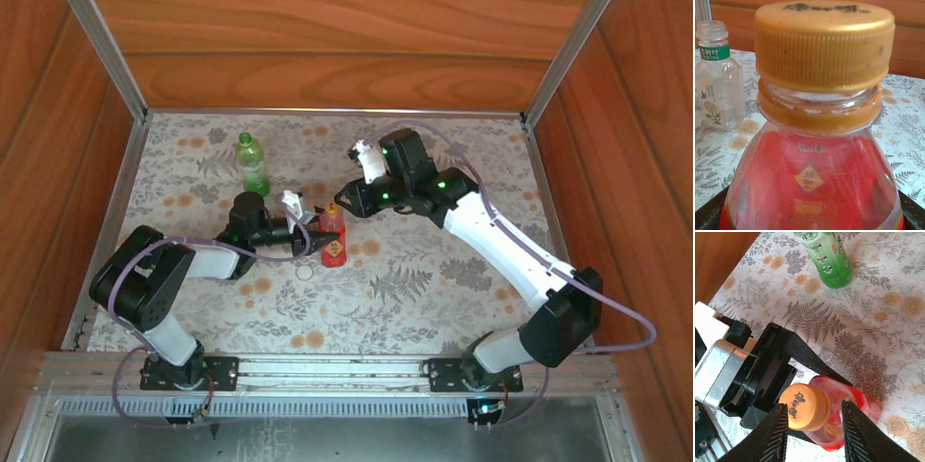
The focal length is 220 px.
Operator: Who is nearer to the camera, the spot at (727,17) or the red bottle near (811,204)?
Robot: red bottle near (811,204)
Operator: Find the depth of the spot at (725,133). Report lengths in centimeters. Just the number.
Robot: 35.2
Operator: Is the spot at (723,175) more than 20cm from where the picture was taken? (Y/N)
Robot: Y
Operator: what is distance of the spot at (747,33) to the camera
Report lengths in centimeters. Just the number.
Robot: 69.7
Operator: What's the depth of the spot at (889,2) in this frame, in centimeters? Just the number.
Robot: 57.0
